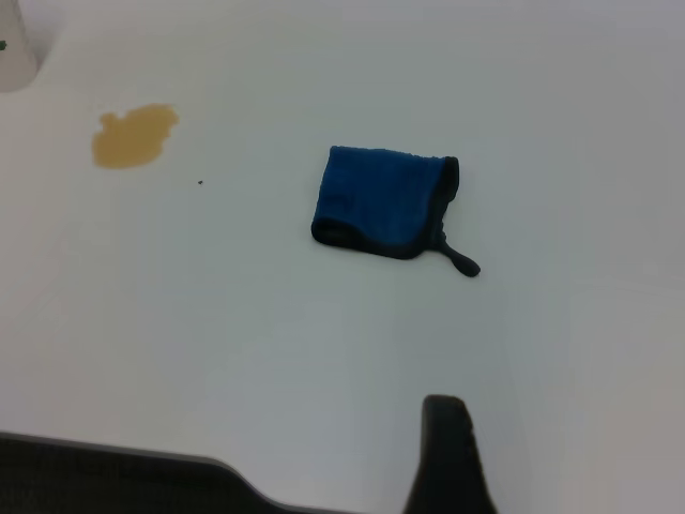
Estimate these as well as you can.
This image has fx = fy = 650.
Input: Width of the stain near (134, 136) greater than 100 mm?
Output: No.
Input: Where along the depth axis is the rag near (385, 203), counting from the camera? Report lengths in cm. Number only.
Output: 55.7
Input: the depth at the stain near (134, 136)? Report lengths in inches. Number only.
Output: 24.2
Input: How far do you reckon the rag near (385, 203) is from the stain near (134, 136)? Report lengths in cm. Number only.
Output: 24.8
